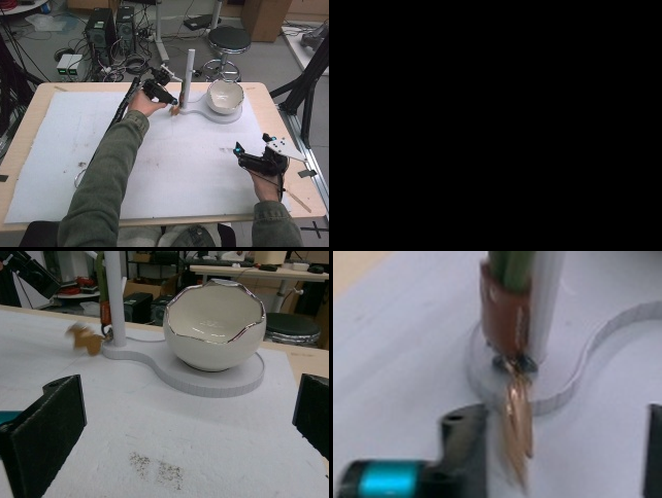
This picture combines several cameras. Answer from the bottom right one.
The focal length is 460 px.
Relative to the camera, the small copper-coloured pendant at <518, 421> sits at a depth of 19.4 cm.
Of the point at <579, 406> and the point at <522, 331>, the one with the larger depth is the point at <579, 406>.
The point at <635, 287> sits 24.2 cm from the camera.
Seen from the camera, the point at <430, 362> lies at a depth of 23.4 cm.
